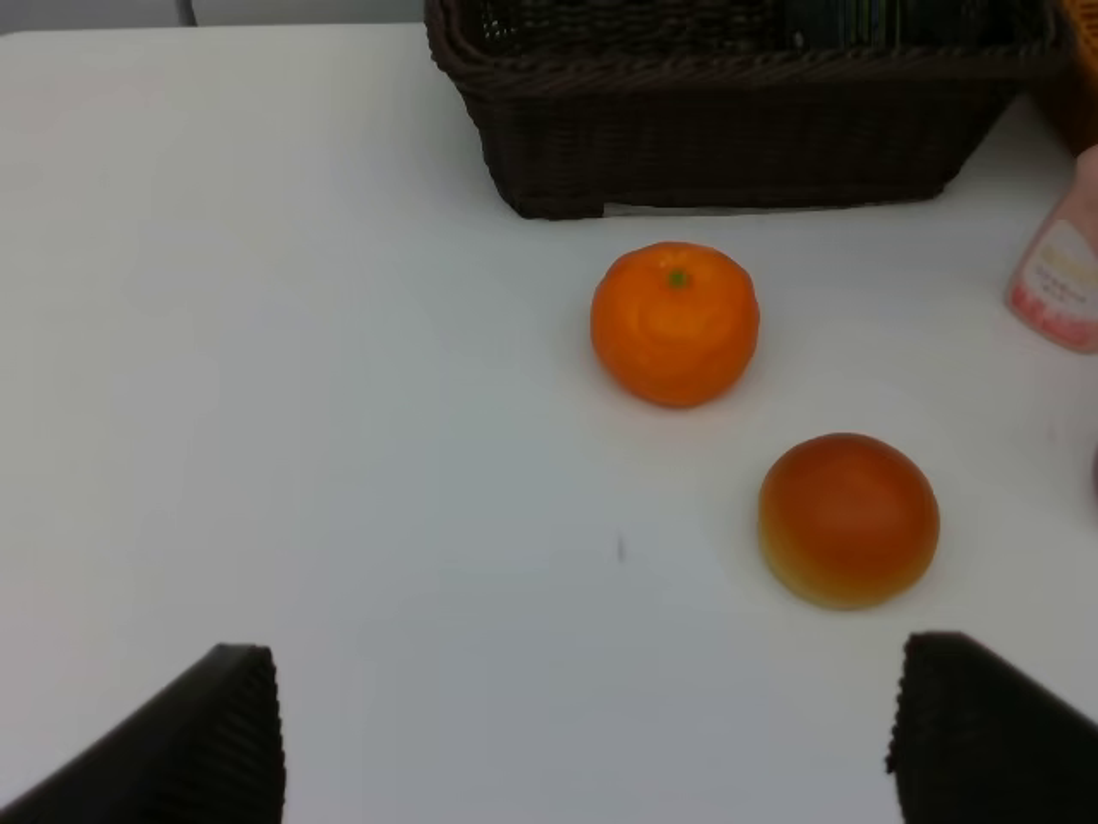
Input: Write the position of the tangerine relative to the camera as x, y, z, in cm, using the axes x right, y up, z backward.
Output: (4.7, 3.8, -41.2)
